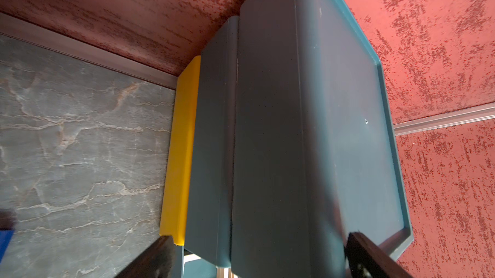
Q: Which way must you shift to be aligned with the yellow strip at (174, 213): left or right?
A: Left
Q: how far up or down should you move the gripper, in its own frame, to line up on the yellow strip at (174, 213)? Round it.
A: Down 7 centimetres
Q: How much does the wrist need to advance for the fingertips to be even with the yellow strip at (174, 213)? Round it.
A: 8 centimetres
